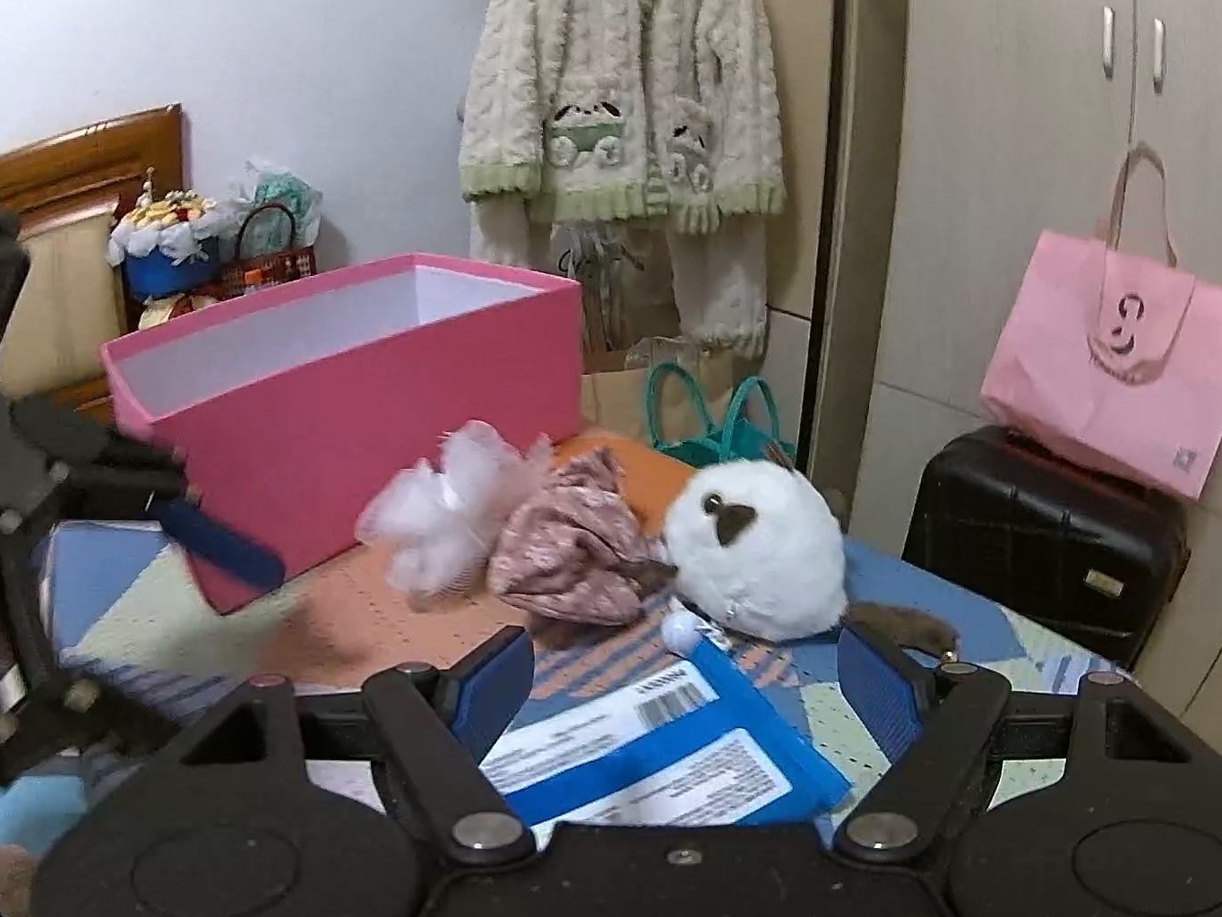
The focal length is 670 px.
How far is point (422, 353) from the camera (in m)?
0.33
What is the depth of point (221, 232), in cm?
99.8
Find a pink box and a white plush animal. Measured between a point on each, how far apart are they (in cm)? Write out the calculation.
Pink box: at (297, 394), depth ≈ 27.8 cm
White plush animal: at (750, 536), depth ≈ 27.0 cm
Offset in the image plane ≈ 21.9 cm
Depth offset = 27.8 - 27.0 = 0.8 cm
Distance = sqrt(offset in the image plane^2 + depth offset^2) = sqrt(21.9^2 + 0.8^2) = 21.9 cm
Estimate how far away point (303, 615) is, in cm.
28.4
